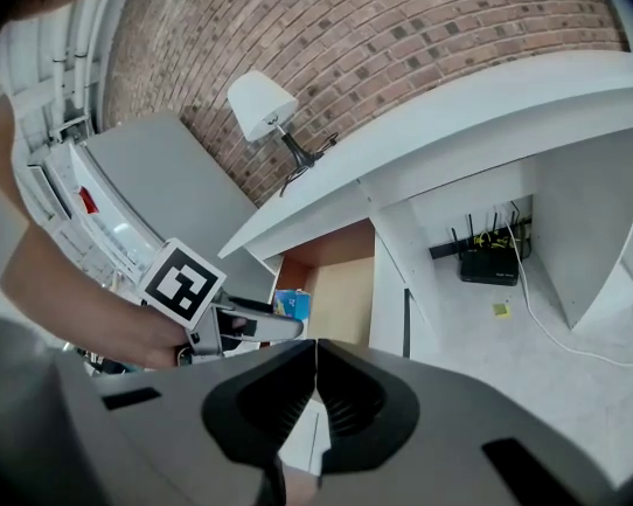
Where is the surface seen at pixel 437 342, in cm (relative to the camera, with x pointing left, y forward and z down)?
(-41.3, 49.2, 30.9)

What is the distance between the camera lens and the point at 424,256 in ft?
1.888

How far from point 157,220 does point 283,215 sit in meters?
0.683

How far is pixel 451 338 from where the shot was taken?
547mm

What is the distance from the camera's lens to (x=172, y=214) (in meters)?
0.614

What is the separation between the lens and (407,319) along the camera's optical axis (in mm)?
334

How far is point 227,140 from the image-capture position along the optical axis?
0.797 m

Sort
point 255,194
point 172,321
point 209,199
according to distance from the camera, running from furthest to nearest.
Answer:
point 255,194, point 209,199, point 172,321

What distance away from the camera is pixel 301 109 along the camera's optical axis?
61.1 centimetres

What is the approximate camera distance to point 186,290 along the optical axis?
134 millimetres

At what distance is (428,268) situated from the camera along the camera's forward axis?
0.582 metres

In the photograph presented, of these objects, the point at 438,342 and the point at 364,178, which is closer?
the point at 364,178

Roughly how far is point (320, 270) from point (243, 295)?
0.467 metres

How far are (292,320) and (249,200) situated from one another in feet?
2.987

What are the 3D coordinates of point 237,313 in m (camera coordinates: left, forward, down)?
(0.083, 0.172, 0.064)

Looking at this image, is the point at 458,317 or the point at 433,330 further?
the point at 458,317

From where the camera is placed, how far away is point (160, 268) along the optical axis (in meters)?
0.123

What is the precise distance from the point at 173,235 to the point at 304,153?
23.75 inches

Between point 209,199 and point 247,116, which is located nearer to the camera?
point 247,116

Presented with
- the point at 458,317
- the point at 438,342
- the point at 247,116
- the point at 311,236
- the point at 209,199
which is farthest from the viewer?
the point at 209,199

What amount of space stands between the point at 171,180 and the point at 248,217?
1.391 feet

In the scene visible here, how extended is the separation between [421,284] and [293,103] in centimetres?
66.3

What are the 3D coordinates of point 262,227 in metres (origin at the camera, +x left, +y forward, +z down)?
(0.083, 0.261, -0.039)
